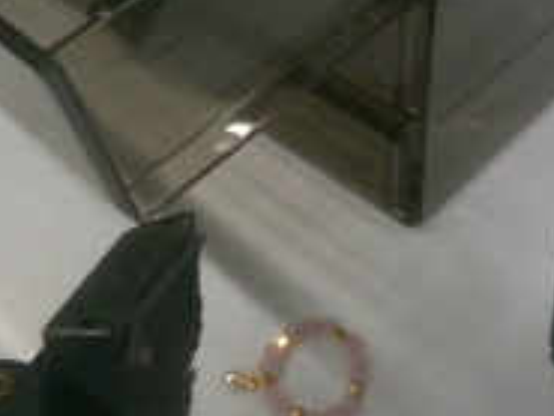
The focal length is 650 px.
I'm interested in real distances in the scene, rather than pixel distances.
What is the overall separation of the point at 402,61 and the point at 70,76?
0.08 metres

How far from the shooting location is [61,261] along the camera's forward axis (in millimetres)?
185

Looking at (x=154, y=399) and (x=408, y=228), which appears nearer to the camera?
(x=154, y=399)

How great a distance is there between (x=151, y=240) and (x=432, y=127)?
87 millimetres

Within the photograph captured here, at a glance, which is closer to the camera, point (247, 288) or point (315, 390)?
point (315, 390)

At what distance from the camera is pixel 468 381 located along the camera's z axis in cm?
14.7

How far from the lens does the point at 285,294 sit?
169 millimetres

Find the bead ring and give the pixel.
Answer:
(315, 372)

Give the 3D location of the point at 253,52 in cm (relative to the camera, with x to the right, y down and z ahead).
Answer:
(-0.4, -2.4, 10.3)

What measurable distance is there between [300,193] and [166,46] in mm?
105

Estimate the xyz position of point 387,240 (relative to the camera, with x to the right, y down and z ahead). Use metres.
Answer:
(0.030, 0.009, 0.176)

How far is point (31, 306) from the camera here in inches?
6.93

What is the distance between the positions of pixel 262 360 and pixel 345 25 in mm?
82

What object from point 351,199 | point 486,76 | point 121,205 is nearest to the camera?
point 121,205

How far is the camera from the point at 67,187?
0.20 meters

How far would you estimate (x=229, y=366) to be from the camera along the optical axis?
157mm

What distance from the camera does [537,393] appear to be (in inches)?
5.63

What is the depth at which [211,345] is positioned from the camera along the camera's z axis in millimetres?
162
